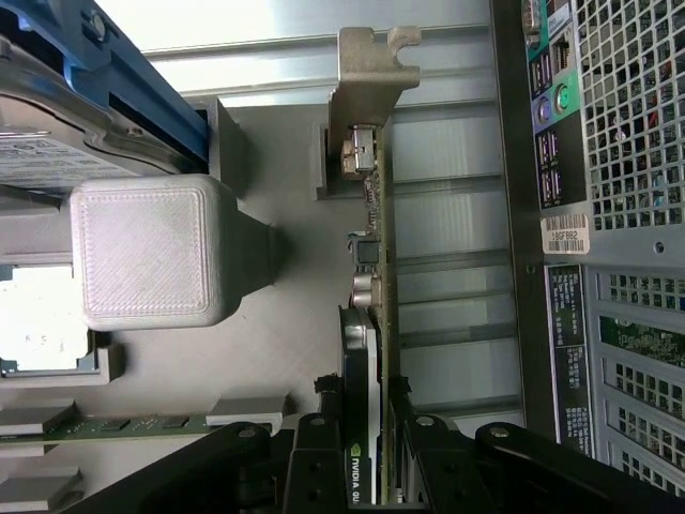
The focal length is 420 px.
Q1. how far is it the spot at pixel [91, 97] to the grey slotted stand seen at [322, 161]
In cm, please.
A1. 9.6

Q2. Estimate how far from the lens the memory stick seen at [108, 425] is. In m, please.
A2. 0.202

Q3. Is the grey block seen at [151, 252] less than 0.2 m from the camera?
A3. Yep.

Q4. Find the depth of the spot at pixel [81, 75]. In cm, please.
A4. 8.8

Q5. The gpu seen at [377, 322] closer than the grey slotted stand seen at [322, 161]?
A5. Yep.

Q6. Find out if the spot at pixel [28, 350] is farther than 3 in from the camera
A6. Yep.

